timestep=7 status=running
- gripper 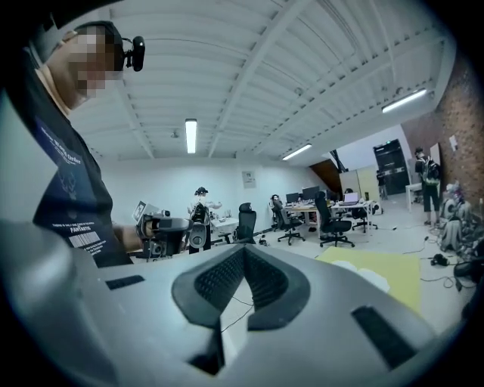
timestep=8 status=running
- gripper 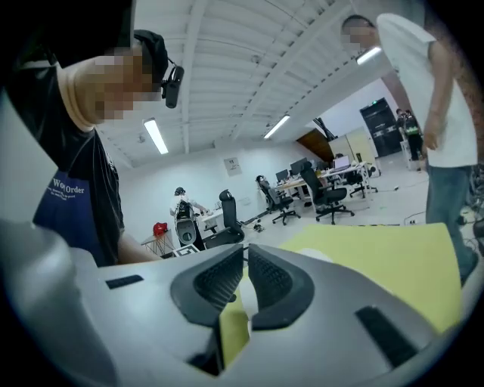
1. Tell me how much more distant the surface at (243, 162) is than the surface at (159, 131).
approximately 2.22m
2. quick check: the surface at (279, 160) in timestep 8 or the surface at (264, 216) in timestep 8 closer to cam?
the surface at (264, 216) in timestep 8
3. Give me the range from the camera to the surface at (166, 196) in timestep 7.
approximately 2.93m
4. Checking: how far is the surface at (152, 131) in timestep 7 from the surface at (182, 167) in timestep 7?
approximately 1.34m
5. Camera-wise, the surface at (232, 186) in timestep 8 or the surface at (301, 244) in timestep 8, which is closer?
the surface at (301, 244) in timestep 8
